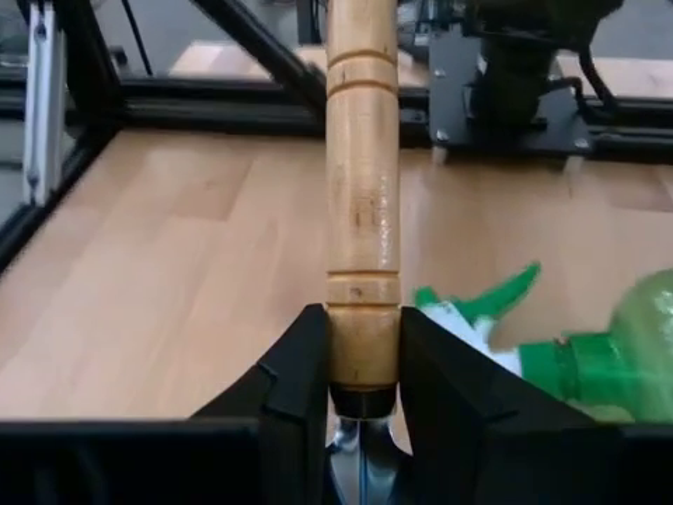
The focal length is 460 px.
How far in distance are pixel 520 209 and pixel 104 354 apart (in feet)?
0.971

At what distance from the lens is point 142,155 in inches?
15.47

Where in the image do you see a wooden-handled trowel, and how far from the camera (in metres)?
[361, 169], 0.108 metres

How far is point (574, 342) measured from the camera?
0.717 feet

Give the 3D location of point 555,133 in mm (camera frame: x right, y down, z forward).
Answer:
(173, -94, 364)

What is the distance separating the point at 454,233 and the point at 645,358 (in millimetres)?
147

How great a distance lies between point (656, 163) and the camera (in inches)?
14.69

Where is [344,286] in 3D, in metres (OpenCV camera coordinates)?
(0.002, 0.008, 0.104)

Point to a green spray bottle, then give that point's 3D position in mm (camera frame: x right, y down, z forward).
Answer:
(662, 337), at (136, 36, 194)

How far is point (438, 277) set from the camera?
297 millimetres

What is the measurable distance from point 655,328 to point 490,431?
17.9 cm

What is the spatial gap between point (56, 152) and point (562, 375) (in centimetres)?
38.9

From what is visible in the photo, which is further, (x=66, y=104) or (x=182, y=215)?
(x=66, y=104)

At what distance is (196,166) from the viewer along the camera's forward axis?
1.249ft

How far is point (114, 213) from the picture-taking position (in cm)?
34.2

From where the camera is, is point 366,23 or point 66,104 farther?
point 66,104

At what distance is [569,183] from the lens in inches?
14.15

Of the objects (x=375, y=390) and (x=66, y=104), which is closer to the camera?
(x=375, y=390)

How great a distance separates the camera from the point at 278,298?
0.287 metres
